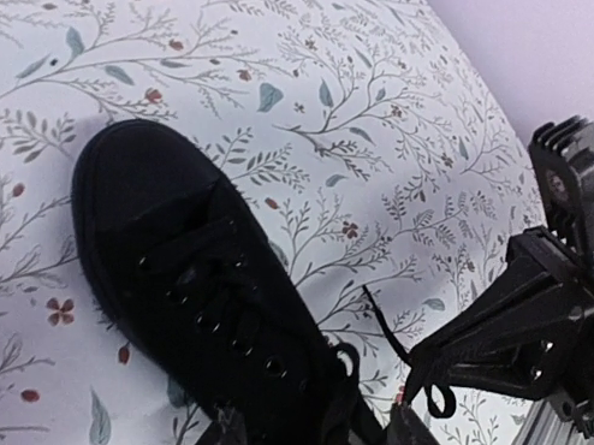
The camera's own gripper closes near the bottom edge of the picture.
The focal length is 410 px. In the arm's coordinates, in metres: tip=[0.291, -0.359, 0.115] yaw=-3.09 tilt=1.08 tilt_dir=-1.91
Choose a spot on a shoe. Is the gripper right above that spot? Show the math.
Shoe: at (182, 266)
Where the gripper would land: (183, 420)
Gap right in the picture ≈ -0.021 m
Gap up in the picture ≈ 0.060 m
Picture right, in the arm's axes = (cos(yaw), sin(yaw)) = (cos(-3.09), sin(-3.09)) = (-0.999, -0.052)
Picture up, in the arm's axes = (-sin(yaw), cos(yaw)) = (0.052, -0.999)
Move = gap right * picture right + gap up * picture up = -0.021 * (-0.999, -0.052) + 0.060 * (0.052, -0.999) = (0.024, -0.059) m
Target = tip + move = (0.291, -0.359) + (0.024, -0.059) = (0.315, -0.418) m
Length of the move = sqrt(0.024^2 + (-0.059)^2) = 0.064 m
Lined up (within 0.02 m)? 0.064 >= 0.02, so no
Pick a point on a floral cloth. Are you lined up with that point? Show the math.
Floral cloth: at (291, 52)
Where the gripper would land: (183, 420)
Gap right in the picture ≈ 0.048 m
Gap up in the picture ≈ 0.286 m
Picture right, in the arm's axes = (cos(yaw), sin(yaw)) = (cos(-3.09), sin(-3.09)) = (-0.999, -0.052)
Picture up, in the arm's axes = (-sin(yaw), cos(yaw)) = (0.052, -0.999)
Move = gap right * picture right + gap up * picture up = 0.048 * (-0.999, -0.052) + 0.286 * (0.052, -0.999) = (-0.033, -0.288) m
Target = tip + move = (0.291, -0.359) + (-0.033, -0.288) = (0.258, -0.647) m
Length of the move = sqrt((-0.033)^2 + (-0.288)^2) = 0.290 m
Lined up (within 0.02 m)? 0.290 >= 0.02, so no
